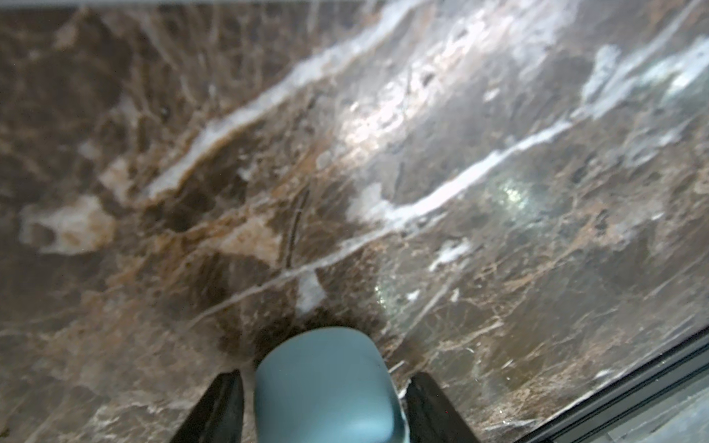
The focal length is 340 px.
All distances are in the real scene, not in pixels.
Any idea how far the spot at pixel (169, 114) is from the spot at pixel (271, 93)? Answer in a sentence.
That's roughly 0.019 m.

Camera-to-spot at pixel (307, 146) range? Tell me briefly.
Maybe 0.070 m.

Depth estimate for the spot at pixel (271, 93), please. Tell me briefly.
Somewhere near 0.061 m.

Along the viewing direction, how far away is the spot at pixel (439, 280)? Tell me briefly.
Estimated at 0.108 m.

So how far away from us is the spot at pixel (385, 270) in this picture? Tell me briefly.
Looks like 0.098 m.

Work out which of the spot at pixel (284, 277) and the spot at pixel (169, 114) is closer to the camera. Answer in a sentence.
The closer one is the spot at pixel (169, 114).

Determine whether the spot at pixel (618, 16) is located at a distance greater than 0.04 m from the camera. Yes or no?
Yes.

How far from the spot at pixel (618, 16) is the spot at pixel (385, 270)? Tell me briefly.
Best guess: 0.075 m.

